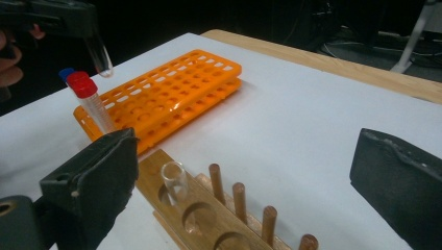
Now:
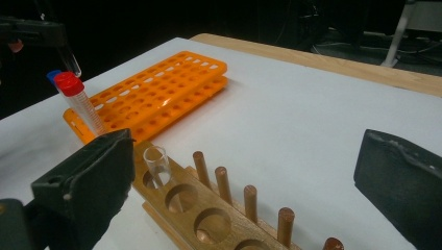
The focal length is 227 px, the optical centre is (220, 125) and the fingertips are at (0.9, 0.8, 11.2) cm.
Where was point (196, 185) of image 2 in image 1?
[213, 205]
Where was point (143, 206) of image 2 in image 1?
[153, 215]
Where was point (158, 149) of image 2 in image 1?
[178, 165]
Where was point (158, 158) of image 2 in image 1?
[177, 175]
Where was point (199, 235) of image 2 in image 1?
out of view
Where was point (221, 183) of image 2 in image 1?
[238, 201]
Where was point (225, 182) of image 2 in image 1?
[243, 200]
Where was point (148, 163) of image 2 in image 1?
[166, 180]
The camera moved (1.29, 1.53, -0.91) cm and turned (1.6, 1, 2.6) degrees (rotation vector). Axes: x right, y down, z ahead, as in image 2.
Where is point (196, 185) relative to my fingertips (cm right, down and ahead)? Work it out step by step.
Same point in image 1: (213, 205)
Lens distortion: small
Without the rotation = (213, 205) rotated by (-1.6, -1, -2.6) degrees = (213, 213)
Shift in y = 213 - 185 = 28 px
Pixels from centre = 213 - 125 = 88 px
Depth = (focal length * move down - pixels from centre * move ahead) / shift = (227 * 1.53 - 88 * (-0.91)) / 28 = (347.31 - (-80.08)) / 28 = 427.39 / 28 = 15.3 cm
Right of the camera = (x - centre x) * depth / focal length = (196 - 220) * 15.3 / 227 = -1.6 cm
Down from the camera = (y - centre y) * depth / focal length = (185 - 125) * 15.3 / 227 = 4.0 cm
Offset = (right, down, depth) - fingertips = (-1.6, 4.0, 15.3) - (0.9, 0.8, 11.2) = (-2.5, 3.2, 4.1) cm
Is that point where the fingertips would close? no
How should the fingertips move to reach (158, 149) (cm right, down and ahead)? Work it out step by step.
Same point in image 1: (178, 165)
Lens distortion: small
Without the rotation = (178, 165) rotated by (-1.6, -1, -2.6) degrees = (176, 174)
Shift in y = 174 - 149 = 25 px
Pixels from centre = 174 - 125 = 49 px
Depth = (focal length * move down - pixels from centre * move ahead) / shift = (227 * 1.53 - 49 * (-0.91)) / 25 = (347.31 - (-44.59)) / 25 = 391.9 / 25 = 15.7 cm
Right of the camera = (x - centre x) * depth / focal length = (158 - 220) * 15.7 / 227 = -4.3 cm
Down from the camera = (y - centre y) * depth / focal length = (149 - 125) * 15.7 / 227 = 1.7 cm
Offset = (right, down, depth) - fingertips = (-4.3, 1.7, 15.7) - (0.9, 0.8, 11.2) = (-5.2, 0.9, 4.5) cm
Is that point where the fingertips would close? no
